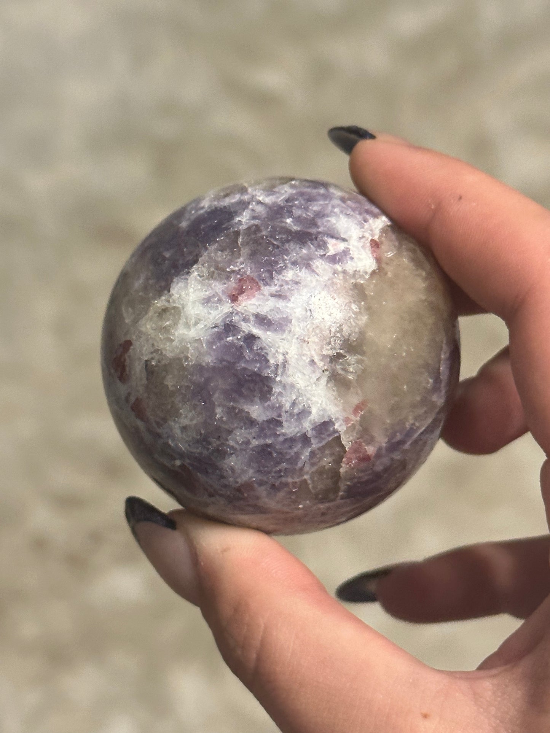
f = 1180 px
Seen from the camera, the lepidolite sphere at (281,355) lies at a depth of 0.19 m.
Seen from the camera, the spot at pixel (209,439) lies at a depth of 0.19 m.
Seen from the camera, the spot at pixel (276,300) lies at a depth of 0.19 m.
